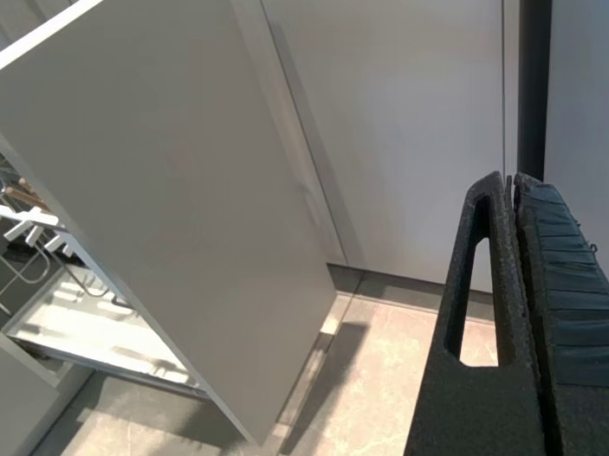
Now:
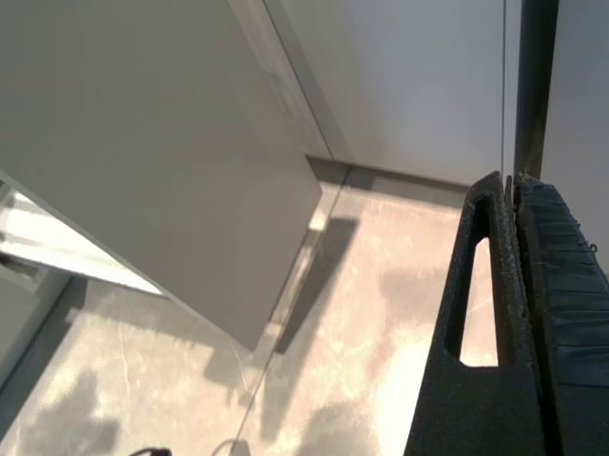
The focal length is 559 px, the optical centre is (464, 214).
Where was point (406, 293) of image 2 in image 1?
[413, 395]
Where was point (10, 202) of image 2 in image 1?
[49, 298]
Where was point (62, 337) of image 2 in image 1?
[72, 437]
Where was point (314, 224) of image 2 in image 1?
[326, 328]
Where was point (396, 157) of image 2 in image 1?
[407, 262]
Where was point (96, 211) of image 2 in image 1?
[148, 284]
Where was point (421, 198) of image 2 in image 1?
[429, 305]
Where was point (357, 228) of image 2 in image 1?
[367, 332]
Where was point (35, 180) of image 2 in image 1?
[106, 250]
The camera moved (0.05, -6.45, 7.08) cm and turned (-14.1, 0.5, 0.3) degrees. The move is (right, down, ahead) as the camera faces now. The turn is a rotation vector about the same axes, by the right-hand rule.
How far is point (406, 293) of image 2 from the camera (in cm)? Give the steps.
In image 1: (413, 395)
Lens distortion: small
With the camera's turn undone = (413, 395) rotated by (14.1, -0.5, -0.3) degrees = (411, 252)
Parallax in y = 252 - 293 = -41 px
Pixels from centre = 252 - 214 = 38 px
Depth = (focal length * move down - pixels from centre * move ahead) / parallax = (559 * (-6.45) - 38 * 7.08) / (-41) = (-3605.55 - 269.04) / (-41) = -3874.59 / (-41) = 94.5 cm
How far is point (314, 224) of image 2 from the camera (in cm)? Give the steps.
In image 1: (326, 328)
Lens distortion: small
With the camera's turn undone = (326, 328) rotated by (14.1, -0.5, -0.3) degrees = (324, 190)
Parallax in y = 190 - 224 = -34 px
Pixels from centre = 190 - 214 = -24 px
Depth = (focal length * move down - pixels from centre * move ahead) / parallax = (559 * (-6.45) - (-24) * 7.08) / (-34) = (-3605.55 - (-169.92)) / (-34) = -3435.63 / (-34) = 101.0 cm
